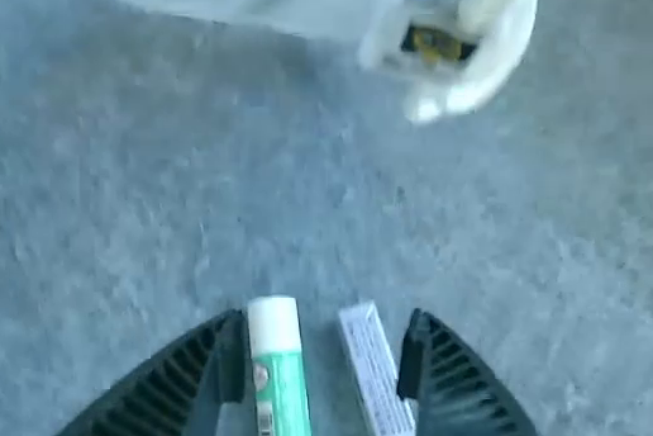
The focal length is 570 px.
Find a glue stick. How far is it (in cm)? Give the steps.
Position in the image: (281, 403)
Endpoints: (257, 412), (306, 407)
Span in pixels = √((306 - 257)² + (412 - 407)²) = 49 px
Actual span ≈ 1.8 cm
Distance from the camera = focal length × actual span / span in pixels = 570 × 1.8 / 49 = 20.9 cm
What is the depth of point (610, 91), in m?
0.28
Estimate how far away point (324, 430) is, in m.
0.22
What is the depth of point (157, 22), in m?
0.29
